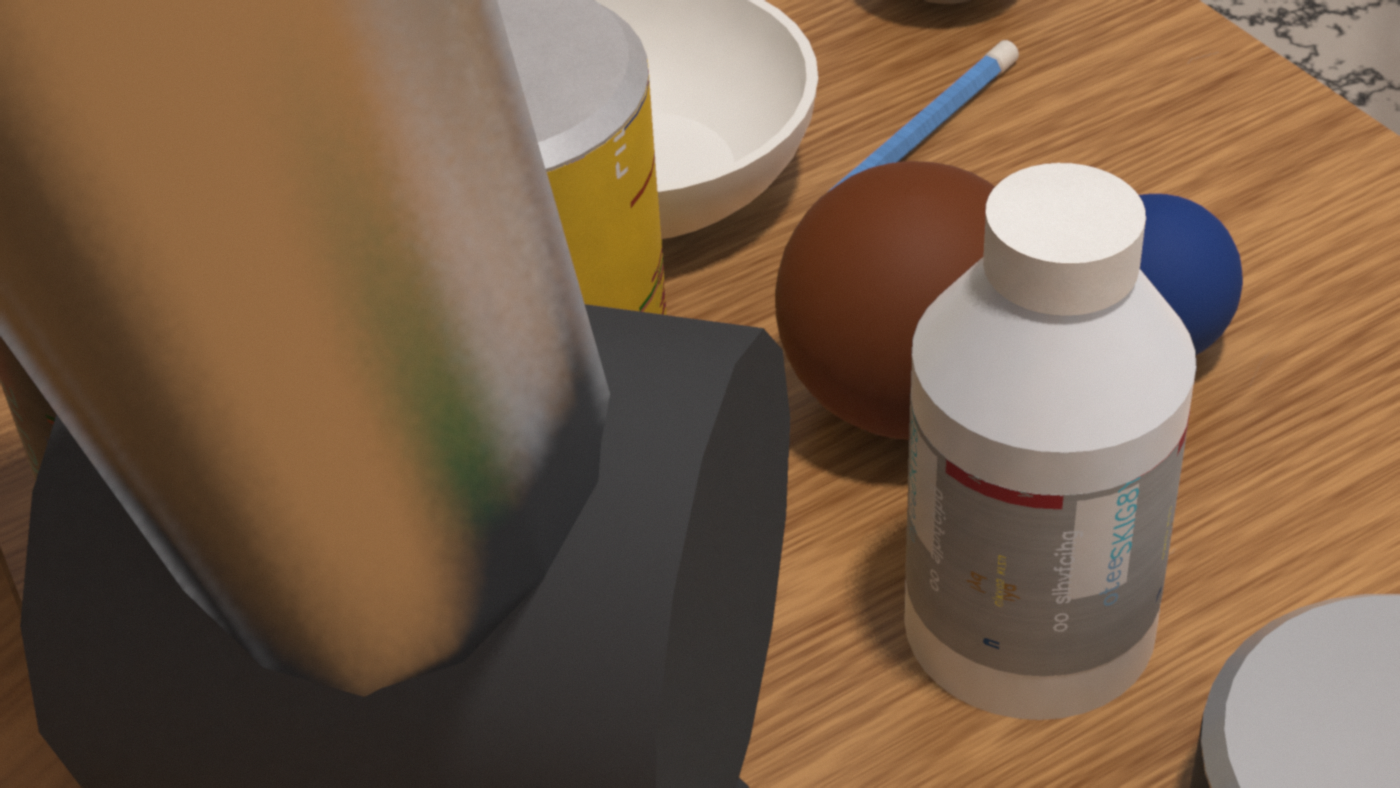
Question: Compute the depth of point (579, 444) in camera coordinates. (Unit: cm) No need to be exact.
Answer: Its depth is about 29 cm.

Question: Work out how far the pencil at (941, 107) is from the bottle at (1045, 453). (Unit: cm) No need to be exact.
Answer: Best guess: 23 cm.

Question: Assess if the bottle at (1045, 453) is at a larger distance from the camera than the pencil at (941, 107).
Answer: No

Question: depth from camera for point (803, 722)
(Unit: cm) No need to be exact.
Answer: The camera is 49 cm from point (803, 722).

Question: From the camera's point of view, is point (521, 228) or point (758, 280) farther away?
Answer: My answer is point (758, 280).

